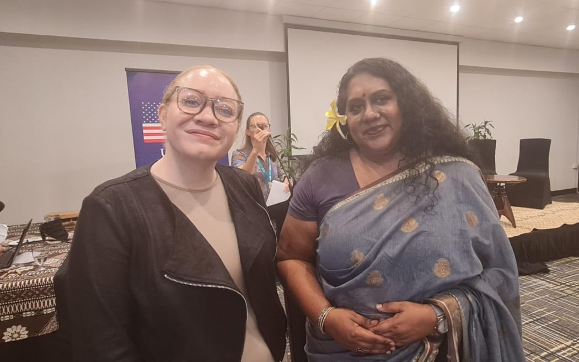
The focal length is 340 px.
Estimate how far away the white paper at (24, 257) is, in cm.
135.6
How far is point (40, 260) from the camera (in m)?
1.41
